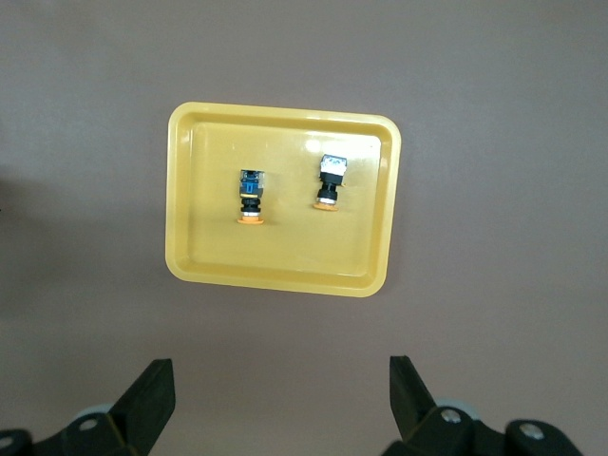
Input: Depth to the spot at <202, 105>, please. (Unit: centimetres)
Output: 51.9 cm.
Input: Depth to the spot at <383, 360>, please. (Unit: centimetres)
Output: 58.5 cm.
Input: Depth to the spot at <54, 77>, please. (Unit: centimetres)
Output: 55.4 cm.
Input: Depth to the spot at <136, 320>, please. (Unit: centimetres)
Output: 60.3 cm.
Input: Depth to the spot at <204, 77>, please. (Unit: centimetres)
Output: 54.0 cm.
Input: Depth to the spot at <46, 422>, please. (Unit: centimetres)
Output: 64.0 cm.
